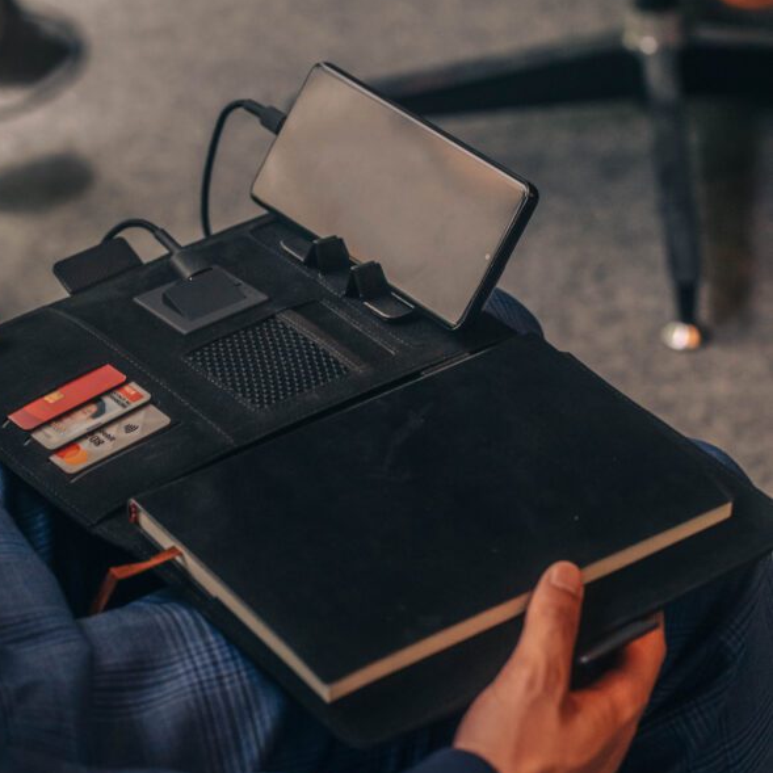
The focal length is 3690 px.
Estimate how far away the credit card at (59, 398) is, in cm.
158.8
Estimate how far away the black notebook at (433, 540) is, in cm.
150.1
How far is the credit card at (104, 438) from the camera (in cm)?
156.4
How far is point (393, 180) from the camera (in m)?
1.666
